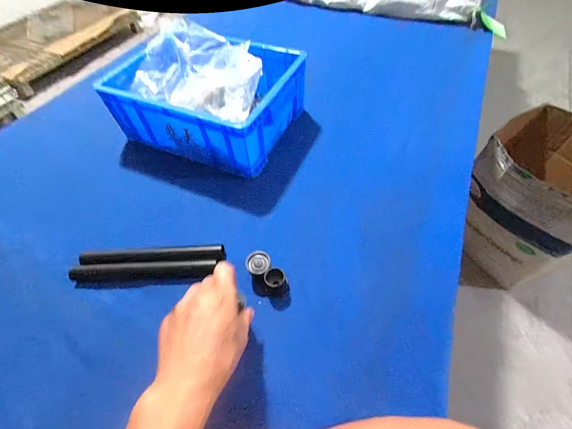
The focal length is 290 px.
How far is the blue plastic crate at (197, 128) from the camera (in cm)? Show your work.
Edges: (99, 78), (297, 117)
Actual span ≈ 42.4 cm
Span in pixels = √((297 − 99)² + (117 − 78)²) = 202 px
Distance = focal length × actual span / span in pixels = 290 × 42.4 / 202 = 60.9 cm
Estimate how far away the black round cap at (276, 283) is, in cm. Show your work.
Edges: (275, 267), (275, 296)
Actual span ≈ 4.1 cm
Span in pixels = 296 − 267 = 29 px
Distance = focal length × actual span / span in pixels = 290 × 4.1 / 29 = 41.0 cm
